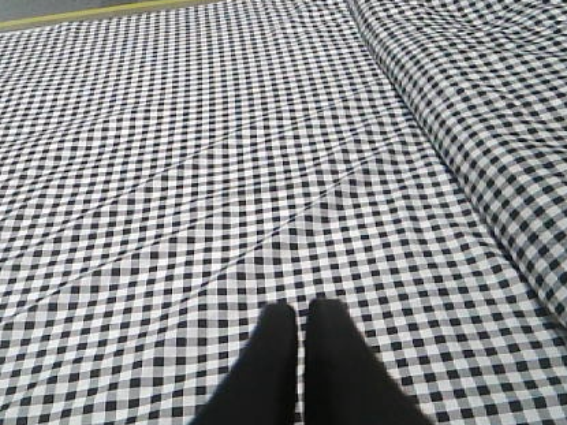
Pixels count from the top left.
[request] Where along the depth axis is the spot at x=426, y=37, counting from the camera?
(A) 659 millimetres
(B) 1014 millimetres
(C) 428 millimetres
[reply] B
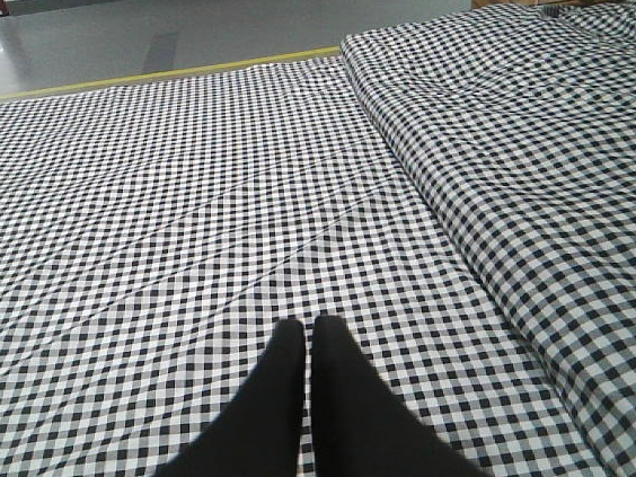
[request] Where along the depth axis is the spot at x=42, y=359, counting from the camera?
(A) 126 millimetres
(B) 221 millimetres
(C) 388 millimetres
(D) 682 millimetres
[reply] D
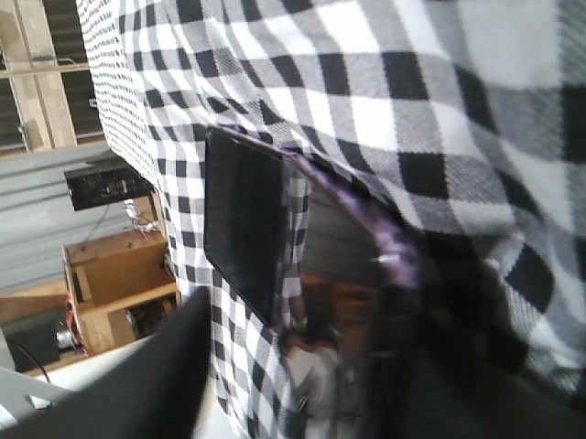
[request] Where along the depth axis is the spot at x=355, y=128, counting from the camera?
(A) 30 millimetres
(B) 175 millimetres
(C) 97 millimetres
(D) 54 millimetres
[reply] C
